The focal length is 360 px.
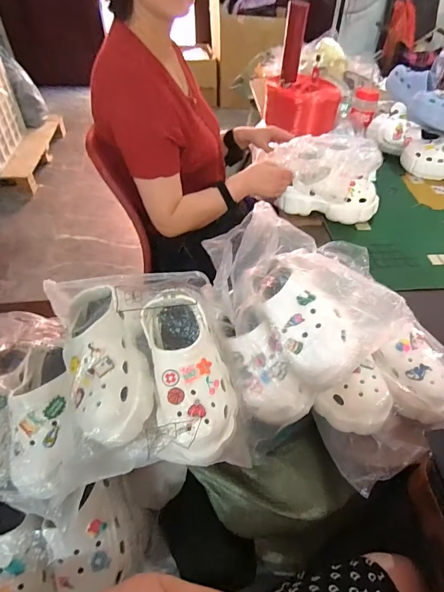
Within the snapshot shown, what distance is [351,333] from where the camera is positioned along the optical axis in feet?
1.61

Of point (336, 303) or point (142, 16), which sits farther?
point (142, 16)

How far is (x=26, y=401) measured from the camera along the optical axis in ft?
1.75

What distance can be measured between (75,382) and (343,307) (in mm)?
396

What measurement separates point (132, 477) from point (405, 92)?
149.0 cm

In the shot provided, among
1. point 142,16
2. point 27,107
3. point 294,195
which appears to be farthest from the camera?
point 27,107

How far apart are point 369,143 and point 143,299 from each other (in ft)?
2.29

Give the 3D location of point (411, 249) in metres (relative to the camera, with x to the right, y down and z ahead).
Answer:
(0.496, -0.117, 0.898)

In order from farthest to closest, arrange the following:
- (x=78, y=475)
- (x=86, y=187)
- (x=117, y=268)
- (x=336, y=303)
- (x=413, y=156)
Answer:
(x=86, y=187)
(x=117, y=268)
(x=413, y=156)
(x=336, y=303)
(x=78, y=475)

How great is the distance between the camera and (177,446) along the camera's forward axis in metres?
0.47

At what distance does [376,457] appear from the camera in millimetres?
501

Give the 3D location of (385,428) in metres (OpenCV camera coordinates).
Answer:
(0.270, 0.220, 0.543)

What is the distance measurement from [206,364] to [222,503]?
1.016ft

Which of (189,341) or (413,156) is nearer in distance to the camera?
(189,341)

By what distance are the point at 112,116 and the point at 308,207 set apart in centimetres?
49.3

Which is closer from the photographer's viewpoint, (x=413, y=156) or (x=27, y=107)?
(x=413, y=156)

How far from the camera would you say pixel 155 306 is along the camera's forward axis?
22.04 inches

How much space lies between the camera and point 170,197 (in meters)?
0.91

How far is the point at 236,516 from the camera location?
0.63m

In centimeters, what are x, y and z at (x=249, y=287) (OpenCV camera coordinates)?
(4.8, -1.1, 58.8)

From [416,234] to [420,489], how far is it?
69.1 centimetres

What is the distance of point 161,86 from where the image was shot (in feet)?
2.72

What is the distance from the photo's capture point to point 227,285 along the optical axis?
591 mm
